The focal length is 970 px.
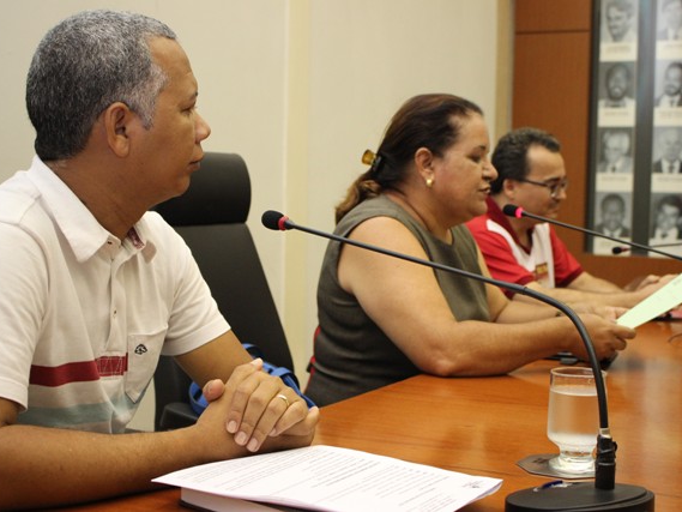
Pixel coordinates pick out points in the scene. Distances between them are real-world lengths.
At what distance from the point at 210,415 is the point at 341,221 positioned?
1.14 metres

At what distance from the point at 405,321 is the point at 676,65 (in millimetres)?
3683

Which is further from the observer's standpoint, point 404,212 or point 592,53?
point 592,53

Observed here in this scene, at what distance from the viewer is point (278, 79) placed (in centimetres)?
333

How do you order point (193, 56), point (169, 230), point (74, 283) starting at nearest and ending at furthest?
point (74, 283), point (169, 230), point (193, 56)

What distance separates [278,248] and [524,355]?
4.81 ft

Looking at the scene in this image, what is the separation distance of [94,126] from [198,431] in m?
0.47

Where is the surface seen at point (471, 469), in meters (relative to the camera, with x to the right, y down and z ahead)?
(0.18, 0.29, 1.32)

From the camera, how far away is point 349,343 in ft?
7.36

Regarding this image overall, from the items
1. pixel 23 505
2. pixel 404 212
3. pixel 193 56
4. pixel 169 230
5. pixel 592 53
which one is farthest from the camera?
pixel 592 53

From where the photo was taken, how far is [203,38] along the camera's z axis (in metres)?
2.89

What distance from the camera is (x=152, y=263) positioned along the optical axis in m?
1.53

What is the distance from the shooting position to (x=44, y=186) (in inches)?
53.5

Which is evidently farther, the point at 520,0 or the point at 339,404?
the point at 520,0

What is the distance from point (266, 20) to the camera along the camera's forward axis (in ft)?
10.6

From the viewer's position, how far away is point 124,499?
1.16 m

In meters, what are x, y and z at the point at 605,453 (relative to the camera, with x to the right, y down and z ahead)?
(0.30, 0.23, 1.10)

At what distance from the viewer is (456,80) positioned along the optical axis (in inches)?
194

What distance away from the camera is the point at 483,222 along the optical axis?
3232 mm

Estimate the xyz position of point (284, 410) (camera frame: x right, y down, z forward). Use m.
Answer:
(-0.07, 0.21, 1.28)

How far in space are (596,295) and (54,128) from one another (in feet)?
6.95

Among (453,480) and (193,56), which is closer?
(453,480)

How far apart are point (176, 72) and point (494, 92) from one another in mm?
4202
